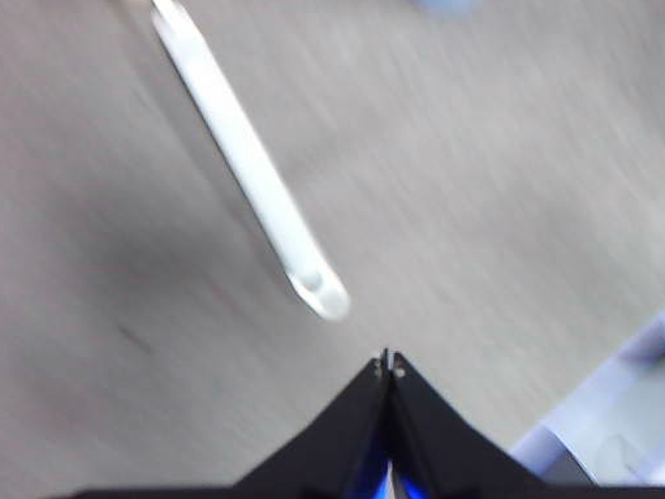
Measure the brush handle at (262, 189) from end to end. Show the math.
Physical size ~ 18.5 cm
Edges: (162, 9), (335, 318)
Apparent size = sqrt((335 - 162)**2 + (318 - 9)**2) = 354 px
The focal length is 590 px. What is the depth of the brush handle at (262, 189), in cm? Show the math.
Distance = focal length * physical size / apparent size = 590 * 18.5 / 354 = 30.8 cm
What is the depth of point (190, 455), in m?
0.262
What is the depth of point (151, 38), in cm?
32.7
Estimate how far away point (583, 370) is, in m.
0.313
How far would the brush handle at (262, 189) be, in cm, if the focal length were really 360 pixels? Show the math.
Distance = focal length * physical size / apparent size = 360 * 18.5 / 354 = 18.8 cm
